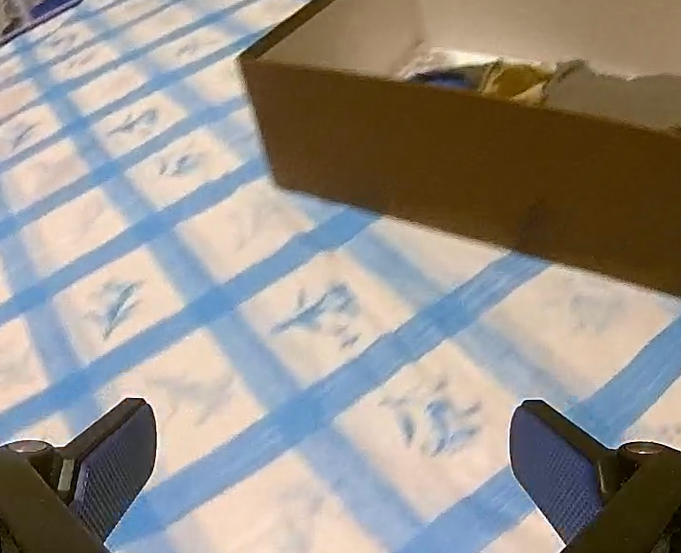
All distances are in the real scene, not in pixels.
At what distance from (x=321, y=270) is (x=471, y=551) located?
0.228 meters

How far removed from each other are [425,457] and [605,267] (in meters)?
0.167

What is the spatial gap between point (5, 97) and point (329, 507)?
0.721 meters

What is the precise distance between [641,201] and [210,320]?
0.286 m

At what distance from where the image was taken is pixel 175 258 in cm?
53.3

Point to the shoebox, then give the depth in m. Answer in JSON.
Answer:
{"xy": [489, 172], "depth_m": 0.431}

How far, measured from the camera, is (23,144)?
0.723 metres

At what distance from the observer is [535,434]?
12.2cm

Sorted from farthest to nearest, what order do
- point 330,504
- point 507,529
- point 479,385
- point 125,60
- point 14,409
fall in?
point 125,60
point 14,409
point 479,385
point 330,504
point 507,529

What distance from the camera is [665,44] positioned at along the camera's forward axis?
0.541m

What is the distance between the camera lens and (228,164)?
1.997 ft

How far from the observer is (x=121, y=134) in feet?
2.258

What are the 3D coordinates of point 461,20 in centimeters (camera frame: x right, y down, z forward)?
(11.6, -24.3, 64.8)

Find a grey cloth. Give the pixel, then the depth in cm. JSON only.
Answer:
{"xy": [633, 100], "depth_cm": 51.9}

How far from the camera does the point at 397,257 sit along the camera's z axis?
486 mm

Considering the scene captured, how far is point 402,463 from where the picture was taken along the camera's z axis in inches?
14.71

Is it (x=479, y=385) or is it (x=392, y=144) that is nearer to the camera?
(x=479, y=385)

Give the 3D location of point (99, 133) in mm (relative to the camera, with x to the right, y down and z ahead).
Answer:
(-249, -146, 702)

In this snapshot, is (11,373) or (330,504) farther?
(11,373)
